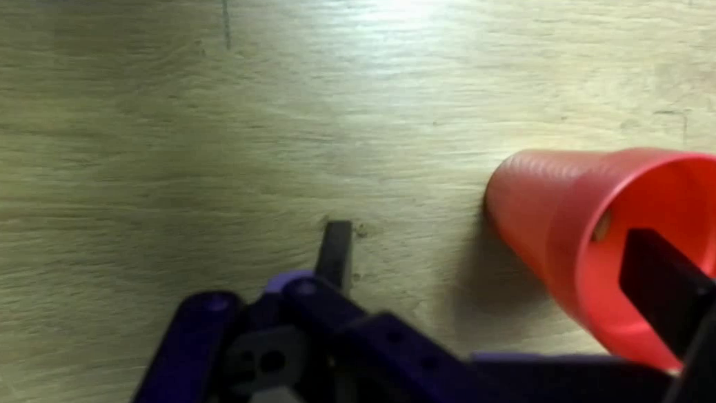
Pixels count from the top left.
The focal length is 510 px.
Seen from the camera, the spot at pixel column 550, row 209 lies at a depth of 18.5 centimetres.
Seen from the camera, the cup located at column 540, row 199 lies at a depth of 19.8 centimetres.
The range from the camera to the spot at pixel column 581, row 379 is 8.9 centimetres.
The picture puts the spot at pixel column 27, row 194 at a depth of 24.0 centimetres.
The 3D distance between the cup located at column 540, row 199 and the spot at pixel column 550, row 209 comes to 1.4 centimetres.
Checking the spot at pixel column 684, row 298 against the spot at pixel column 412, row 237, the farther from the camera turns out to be the spot at pixel column 412, row 237.
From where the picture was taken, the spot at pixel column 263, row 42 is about 23.8 centimetres away.
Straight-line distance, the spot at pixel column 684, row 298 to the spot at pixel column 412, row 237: 15.1 centimetres.
